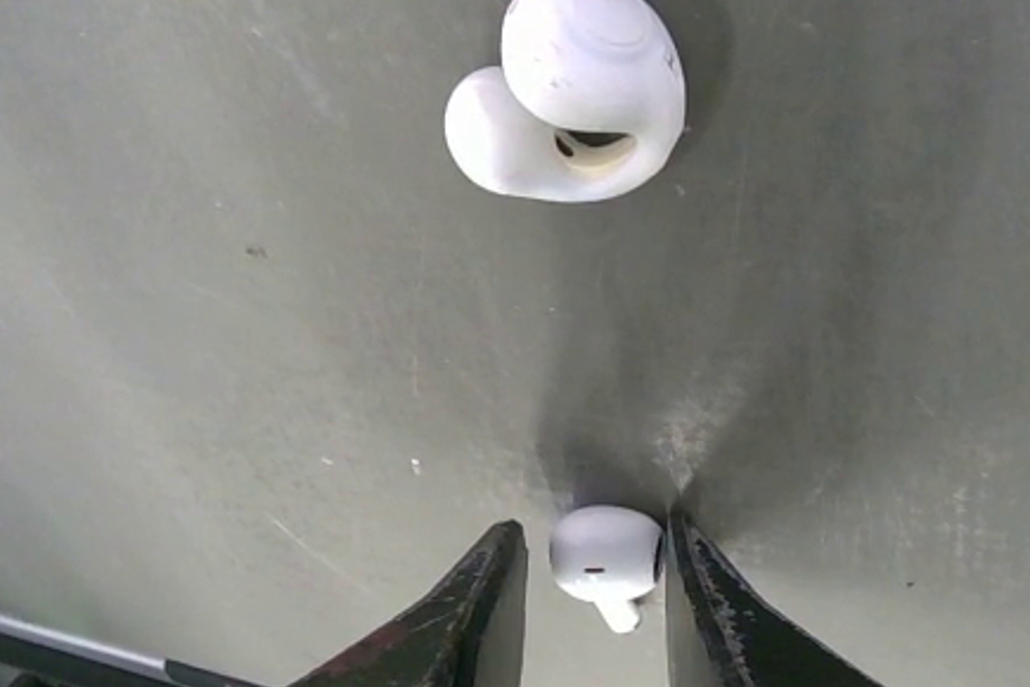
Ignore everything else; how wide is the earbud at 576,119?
roughly 21 millimetres
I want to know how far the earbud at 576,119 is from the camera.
roughly 93 millimetres
